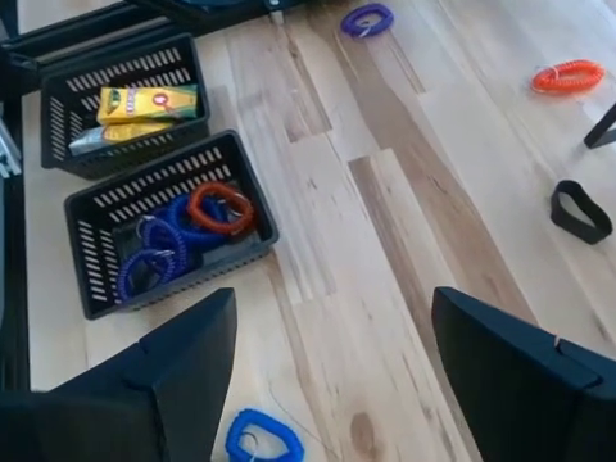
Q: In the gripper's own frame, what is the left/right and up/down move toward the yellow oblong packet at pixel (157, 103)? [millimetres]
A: Shift 154 millimetres left and 31 millimetres up.
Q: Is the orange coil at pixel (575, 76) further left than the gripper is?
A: No.
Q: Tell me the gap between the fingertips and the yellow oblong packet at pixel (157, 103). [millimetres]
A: Roughly 363 millimetres.
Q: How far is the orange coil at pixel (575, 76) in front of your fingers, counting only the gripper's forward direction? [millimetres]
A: 325 millimetres ahead.
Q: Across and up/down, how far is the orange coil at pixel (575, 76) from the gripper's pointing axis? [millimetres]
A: Shift 249 millimetres right and 57 millimetres up.
